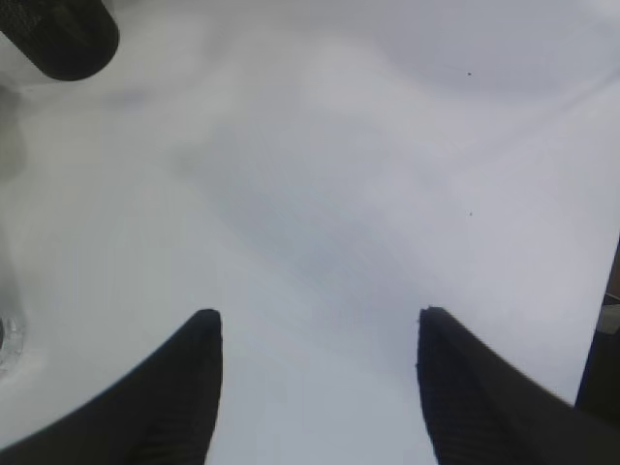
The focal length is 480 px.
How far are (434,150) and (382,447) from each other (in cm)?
21.7

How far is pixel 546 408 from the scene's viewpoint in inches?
2.96

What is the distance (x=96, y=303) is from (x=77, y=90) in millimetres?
190

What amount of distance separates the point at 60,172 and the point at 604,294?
1.383 feet

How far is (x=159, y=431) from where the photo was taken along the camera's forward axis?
0.08 meters

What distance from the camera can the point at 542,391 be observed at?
81 millimetres

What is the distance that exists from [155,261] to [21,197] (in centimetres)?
12.8

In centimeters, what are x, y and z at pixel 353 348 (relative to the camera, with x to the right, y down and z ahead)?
(3.0, 9.1, 33.0)

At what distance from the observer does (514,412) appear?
0.242 ft

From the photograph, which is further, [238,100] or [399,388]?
[238,100]

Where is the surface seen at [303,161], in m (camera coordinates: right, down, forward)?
(-0.005, -0.044, 0.379)

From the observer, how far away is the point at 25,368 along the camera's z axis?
13.47 inches

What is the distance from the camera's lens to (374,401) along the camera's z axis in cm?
31.8

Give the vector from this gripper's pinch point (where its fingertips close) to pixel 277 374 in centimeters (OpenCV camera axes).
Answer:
(-2.5, 7.7, 20.7)

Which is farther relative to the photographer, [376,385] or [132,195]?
[132,195]

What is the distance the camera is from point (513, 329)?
0.33m

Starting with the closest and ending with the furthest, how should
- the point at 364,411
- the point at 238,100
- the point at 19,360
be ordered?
the point at 364,411 < the point at 19,360 < the point at 238,100

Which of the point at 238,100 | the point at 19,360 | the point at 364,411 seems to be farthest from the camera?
the point at 238,100

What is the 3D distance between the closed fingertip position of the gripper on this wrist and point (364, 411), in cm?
22.2

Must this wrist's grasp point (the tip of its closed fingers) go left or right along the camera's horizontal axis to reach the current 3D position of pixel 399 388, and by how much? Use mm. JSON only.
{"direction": "right", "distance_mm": 57}

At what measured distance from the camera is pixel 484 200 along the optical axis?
0.36m

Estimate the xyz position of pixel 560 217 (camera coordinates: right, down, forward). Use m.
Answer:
(0.183, 0.001, 0.351)

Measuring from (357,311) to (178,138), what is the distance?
202mm

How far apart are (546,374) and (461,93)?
0.22 meters

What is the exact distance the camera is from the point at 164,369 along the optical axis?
0.290 ft

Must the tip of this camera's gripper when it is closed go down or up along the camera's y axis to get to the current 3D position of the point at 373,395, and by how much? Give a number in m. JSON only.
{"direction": "down", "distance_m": 0.088}

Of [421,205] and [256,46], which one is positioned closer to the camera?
[421,205]
